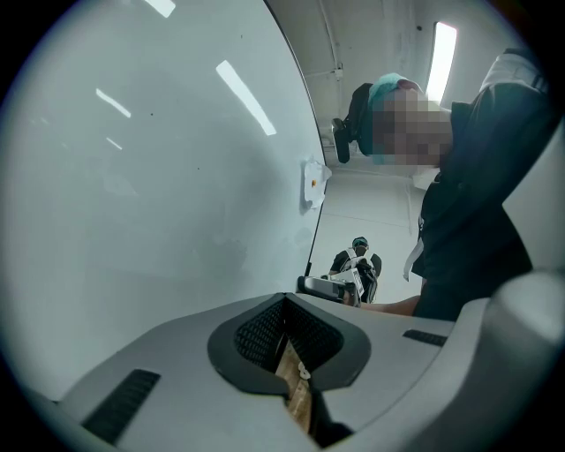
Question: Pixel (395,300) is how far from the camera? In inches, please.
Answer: 55.2

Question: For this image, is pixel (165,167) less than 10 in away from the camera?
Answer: yes

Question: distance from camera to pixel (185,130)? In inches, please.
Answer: 5.4

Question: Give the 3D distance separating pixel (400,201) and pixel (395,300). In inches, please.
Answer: 62.4

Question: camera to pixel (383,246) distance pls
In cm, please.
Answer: 171.5

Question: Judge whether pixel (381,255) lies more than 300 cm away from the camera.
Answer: no

